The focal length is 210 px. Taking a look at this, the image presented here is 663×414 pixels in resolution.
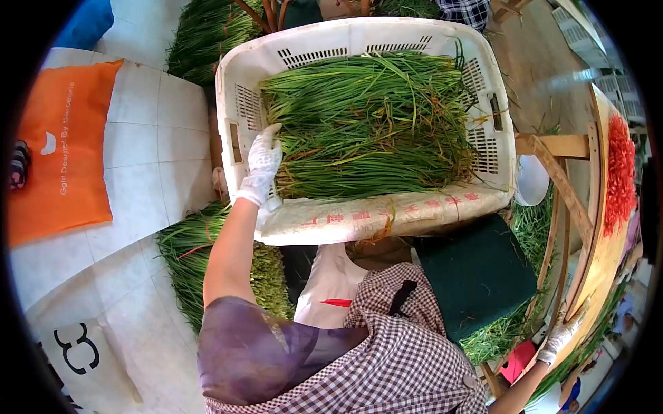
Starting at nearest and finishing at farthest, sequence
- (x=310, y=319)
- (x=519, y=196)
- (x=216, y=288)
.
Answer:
(x=216, y=288) → (x=310, y=319) → (x=519, y=196)

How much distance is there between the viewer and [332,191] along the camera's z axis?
624mm

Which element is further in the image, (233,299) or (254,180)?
(254,180)

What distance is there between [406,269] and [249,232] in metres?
0.370

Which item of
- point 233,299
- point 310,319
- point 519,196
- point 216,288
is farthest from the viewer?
point 519,196

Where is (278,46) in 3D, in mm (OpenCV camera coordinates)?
(-134, -395, 380)

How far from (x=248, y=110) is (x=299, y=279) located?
26.88 inches

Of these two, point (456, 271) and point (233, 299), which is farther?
point (456, 271)

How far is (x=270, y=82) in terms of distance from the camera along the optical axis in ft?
1.708

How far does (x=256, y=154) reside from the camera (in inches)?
16.06

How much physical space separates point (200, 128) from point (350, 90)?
60.5 centimetres

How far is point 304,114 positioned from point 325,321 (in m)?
0.545

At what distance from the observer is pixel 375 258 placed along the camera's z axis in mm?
789

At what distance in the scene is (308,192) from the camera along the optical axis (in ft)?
2.095

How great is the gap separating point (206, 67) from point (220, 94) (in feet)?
1.676

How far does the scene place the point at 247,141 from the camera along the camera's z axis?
493mm

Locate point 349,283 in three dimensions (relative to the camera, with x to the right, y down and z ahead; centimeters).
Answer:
(3.6, 18.1, 51.2)

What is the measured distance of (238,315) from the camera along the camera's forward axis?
0.676 ft

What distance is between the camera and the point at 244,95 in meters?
0.474

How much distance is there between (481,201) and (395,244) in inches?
18.13

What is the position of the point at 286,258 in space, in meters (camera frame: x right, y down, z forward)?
(-0.213, 0.209, 0.918)

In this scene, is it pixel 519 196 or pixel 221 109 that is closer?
pixel 221 109

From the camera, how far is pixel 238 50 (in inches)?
13.75
